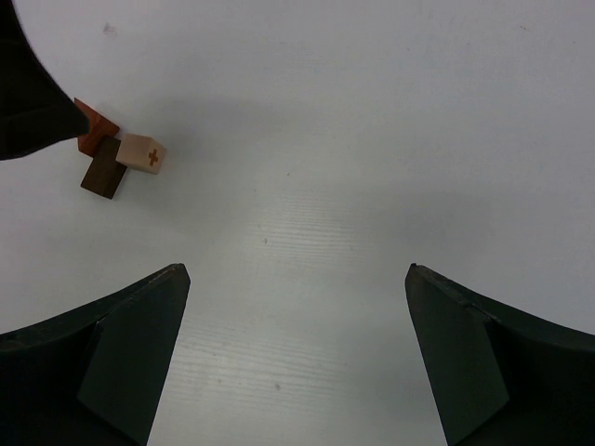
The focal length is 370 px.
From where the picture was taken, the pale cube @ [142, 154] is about 35 centimetres away.
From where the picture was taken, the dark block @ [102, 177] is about 36 centimetres away.
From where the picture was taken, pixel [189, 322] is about 34 centimetres away.
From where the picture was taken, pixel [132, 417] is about 10 centimetres away.
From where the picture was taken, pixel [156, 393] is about 12 centimetres away.
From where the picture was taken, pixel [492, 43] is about 35 centimetres away.
